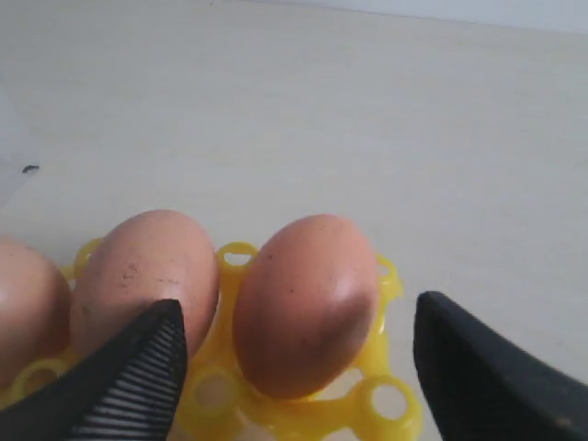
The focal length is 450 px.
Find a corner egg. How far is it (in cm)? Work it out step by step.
Position in the image: (308, 295)
Edges: (277, 397), (335, 216)
Size in pixels = √((335 - 277)² + (397 - 216)²) = 190 px
Actual size ≈ 5.4 cm
Distance = focal length × actual size / size in pixels = 450 × 5.4 / 190 = 12.8 cm
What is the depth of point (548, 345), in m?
0.187
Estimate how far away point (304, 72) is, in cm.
31.9
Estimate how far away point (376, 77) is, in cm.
31.5
